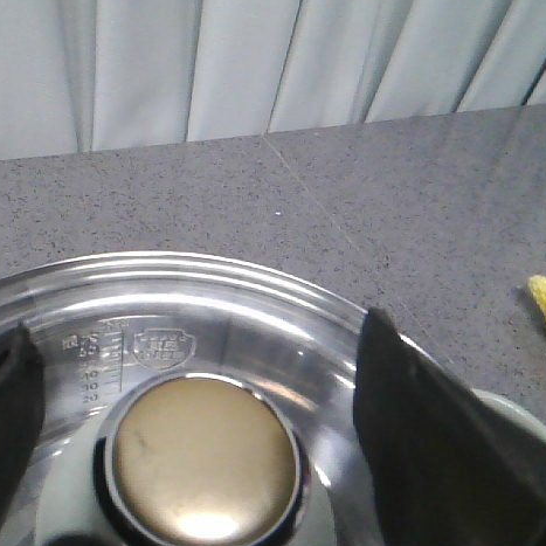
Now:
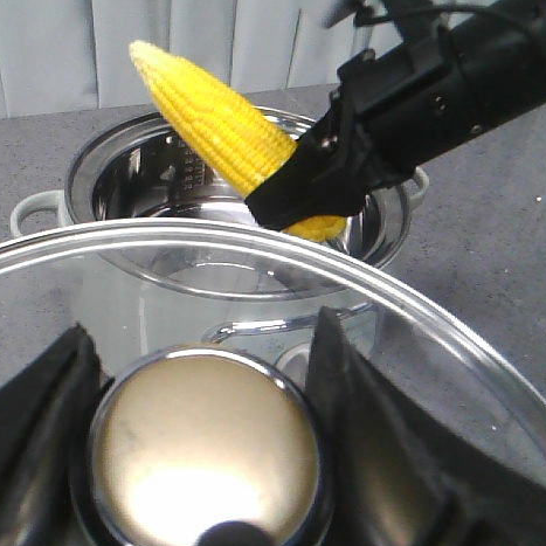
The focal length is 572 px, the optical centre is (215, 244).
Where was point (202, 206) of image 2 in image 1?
hidden
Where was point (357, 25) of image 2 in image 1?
moved
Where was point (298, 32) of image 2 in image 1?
[289, 60]
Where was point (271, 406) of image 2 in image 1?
moved
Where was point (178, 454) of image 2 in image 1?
moved
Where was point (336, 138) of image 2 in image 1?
out of view
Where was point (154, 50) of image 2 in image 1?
moved
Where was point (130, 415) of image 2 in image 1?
moved
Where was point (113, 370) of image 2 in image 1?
out of view
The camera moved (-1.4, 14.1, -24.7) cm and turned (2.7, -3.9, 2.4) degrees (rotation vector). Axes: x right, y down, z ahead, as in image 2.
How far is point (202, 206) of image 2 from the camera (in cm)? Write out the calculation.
In image 1: hidden, so can't triangulate
Depth by eye: about 51.7 cm
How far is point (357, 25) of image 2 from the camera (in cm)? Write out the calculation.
In image 1: it moved, so can't triangulate
Depth by eye: about 29.5 cm
